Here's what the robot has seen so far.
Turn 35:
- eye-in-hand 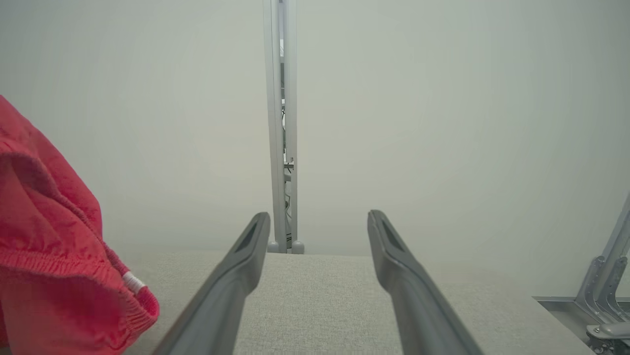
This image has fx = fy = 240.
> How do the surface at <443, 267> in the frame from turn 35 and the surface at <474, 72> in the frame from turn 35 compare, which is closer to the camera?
The surface at <443, 267> in the frame from turn 35, I think.
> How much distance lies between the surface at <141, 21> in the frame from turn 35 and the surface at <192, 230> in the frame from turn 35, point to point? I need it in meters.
About 0.570 metres, straight-line.
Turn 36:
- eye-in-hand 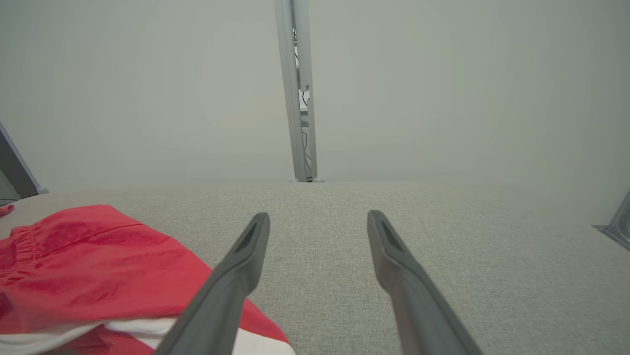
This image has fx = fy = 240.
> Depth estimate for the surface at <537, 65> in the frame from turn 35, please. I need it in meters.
Close to 0.554 metres.
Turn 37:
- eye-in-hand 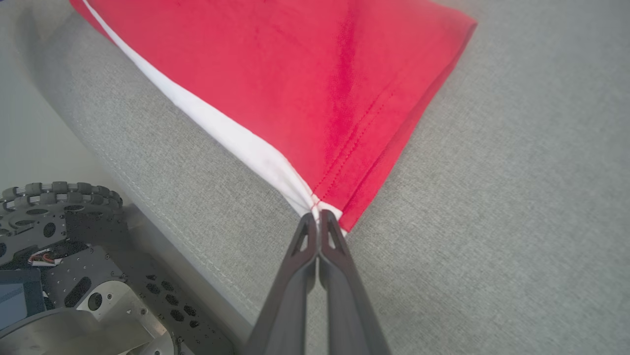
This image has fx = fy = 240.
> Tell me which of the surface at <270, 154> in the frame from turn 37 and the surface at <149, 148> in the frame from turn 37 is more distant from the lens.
The surface at <149, 148> in the frame from turn 37 is the more distant one.
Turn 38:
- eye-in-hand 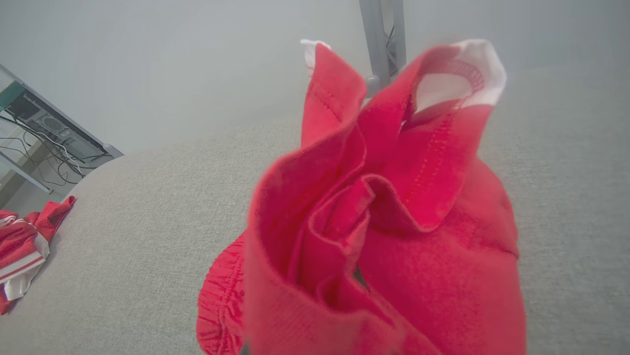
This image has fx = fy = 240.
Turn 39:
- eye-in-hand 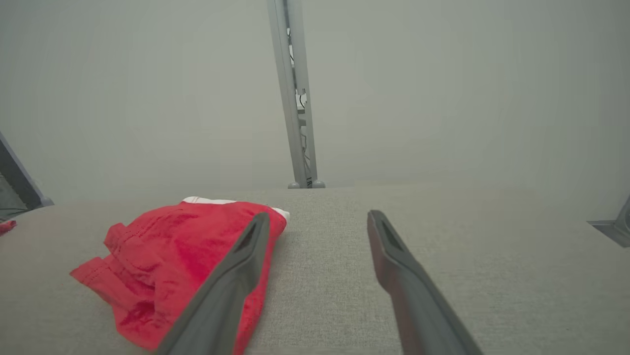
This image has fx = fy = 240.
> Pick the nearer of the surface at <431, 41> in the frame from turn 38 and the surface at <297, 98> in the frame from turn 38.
Closer: the surface at <431, 41> in the frame from turn 38
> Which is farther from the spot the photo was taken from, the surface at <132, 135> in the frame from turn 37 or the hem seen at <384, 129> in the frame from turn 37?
The more distant is the surface at <132, 135> in the frame from turn 37.
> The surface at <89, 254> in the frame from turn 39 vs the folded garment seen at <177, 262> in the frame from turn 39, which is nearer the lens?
Looks like the folded garment seen at <177, 262> in the frame from turn 39.
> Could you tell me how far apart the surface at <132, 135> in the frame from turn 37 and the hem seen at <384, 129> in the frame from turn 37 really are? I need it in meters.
Best guess: 0.175 metres.
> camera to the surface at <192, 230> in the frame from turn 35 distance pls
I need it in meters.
Close to 0.732 metres.
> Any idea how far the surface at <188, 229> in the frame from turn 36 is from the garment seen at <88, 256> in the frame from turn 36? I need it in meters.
Approximately 0.103 metres.
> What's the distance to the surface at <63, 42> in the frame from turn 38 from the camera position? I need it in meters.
Looks like 0.543 metres.
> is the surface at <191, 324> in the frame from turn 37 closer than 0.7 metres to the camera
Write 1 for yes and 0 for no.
1
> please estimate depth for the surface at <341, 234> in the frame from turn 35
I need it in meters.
0.718 metres or so.
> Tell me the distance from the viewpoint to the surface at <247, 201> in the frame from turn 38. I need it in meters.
The camera is 0.233 metres from the surface at <247, 201> in the frame from turn 38.
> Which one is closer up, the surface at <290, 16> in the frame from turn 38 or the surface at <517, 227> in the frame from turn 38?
The surface at <517, 227> in the frame from turn 38 is nearer.
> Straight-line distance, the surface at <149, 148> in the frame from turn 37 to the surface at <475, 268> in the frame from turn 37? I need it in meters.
About 0.214 metres.
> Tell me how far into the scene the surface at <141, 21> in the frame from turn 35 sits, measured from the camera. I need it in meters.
It's 0.580 metres away.
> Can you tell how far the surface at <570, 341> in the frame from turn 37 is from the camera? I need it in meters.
It's about 0.111 metres away.
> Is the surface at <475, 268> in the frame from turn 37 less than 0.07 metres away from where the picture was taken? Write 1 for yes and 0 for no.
0
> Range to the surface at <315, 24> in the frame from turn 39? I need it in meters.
It's about 0.547 metres away.
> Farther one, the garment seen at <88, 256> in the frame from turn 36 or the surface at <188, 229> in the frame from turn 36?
The surface at <188, 229> in the frame from turn 36 lies farther out.
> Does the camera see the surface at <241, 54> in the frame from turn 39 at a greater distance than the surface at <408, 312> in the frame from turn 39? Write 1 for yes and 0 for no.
1
